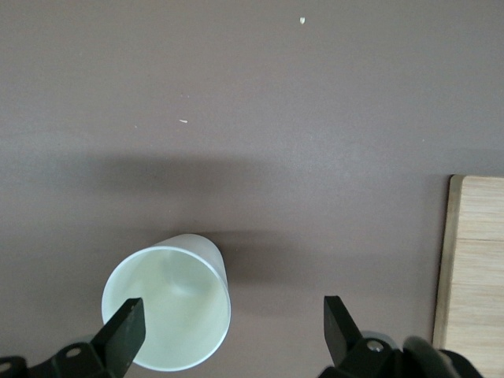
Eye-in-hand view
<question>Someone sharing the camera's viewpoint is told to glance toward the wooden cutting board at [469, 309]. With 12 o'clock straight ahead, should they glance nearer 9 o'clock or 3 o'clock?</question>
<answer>3 o'clock</answer>
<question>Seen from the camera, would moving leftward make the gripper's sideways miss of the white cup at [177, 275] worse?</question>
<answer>no</answer>
